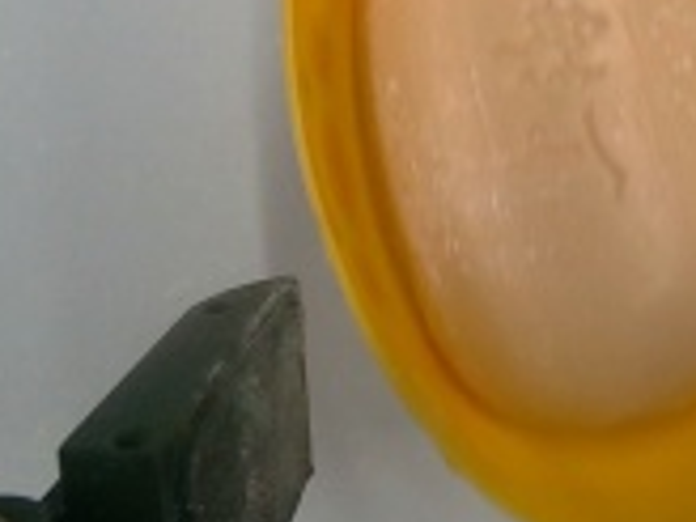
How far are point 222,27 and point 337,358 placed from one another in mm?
69

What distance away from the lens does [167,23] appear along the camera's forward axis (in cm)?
19.1

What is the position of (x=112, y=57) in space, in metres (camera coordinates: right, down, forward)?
(-0.044, -0.039, 0.191)

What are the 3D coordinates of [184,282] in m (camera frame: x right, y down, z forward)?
(-0.029, 0.004, 0.181)

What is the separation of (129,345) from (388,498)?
5.6cm

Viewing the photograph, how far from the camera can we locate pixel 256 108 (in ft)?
0.609

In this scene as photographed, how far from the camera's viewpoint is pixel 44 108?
0.191 meters

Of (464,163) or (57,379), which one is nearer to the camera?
(464,163)

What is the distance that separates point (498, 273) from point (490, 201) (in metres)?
0.012

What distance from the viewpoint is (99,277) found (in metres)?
0.184

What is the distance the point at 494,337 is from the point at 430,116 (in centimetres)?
3.7

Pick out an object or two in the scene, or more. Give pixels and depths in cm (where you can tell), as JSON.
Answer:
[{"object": "soap bar", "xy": [566, 137], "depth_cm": 14.5}, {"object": "dish", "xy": [333, 167]}]

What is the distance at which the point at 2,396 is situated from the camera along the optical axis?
7.16 inches

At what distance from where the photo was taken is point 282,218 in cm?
18.1

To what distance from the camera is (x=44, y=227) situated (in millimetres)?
187

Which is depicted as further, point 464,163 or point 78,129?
point 78,129

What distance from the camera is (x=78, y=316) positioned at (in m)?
0.183
